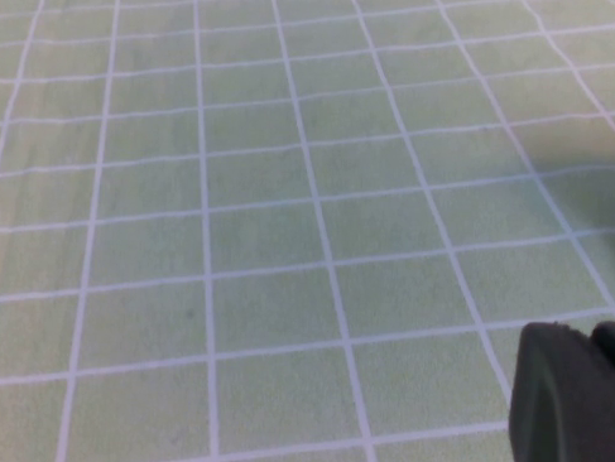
Operator: Which of these is closer to the viewer: the surface at (x=259, y=266) or the surface at (x=163, y=120)? Answer in JSON.
Robot: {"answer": "surface at (x=259, y=266)"}
Operator: Which of these is closer to the viewer: the surface at (x=501, y=147) or the surface at (x=330, y=330)? Answer in JSON.
Robot: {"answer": "surface at (x=330, y=330)"}
Operator: Which of these is closer to the viewer: the surface at (x=400, y=183) or the surface at (x=27, y=327)? Answer in JSON.
Robot: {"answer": "surface at (x=27, y=327)"}
Operator: Give me the direct distance from the surface at (x=183, y=129) to the surface at (x=501, y=147). Measure in inches. Answer in JSON.
Robot: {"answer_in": 6.1}
Operator: Is the surface at (x=183, y=129) more than 40 in from where the picture was taken? Answer in JSON.
Robot: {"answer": false}
